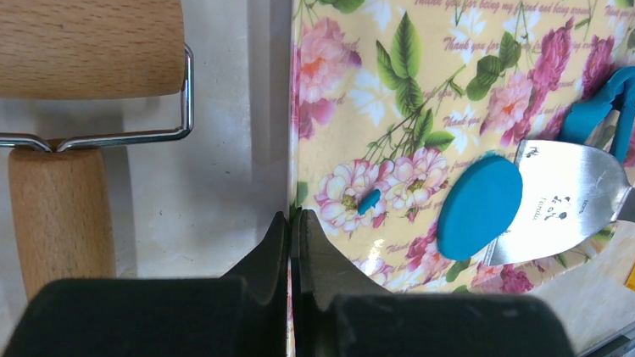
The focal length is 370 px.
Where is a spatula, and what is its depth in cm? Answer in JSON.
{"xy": [582, 196], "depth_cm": 22.6}
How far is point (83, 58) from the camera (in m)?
0.079
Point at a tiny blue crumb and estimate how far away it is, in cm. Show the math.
Pixel: (369, 201)
Opposite edges: (358, 212), (380, 191)
Size in the image = sqrt((380 - 358)**2 + (212 - 191)**2) = 30 px
Physical size ~ 1.4 cm
Depth = focal length * physical size / size in the image = 370 * 1.4 / 30 = 17.3 cm
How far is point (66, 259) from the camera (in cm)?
9.8
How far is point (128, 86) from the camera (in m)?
0.087
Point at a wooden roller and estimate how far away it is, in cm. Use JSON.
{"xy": [49, 33], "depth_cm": 7.5}
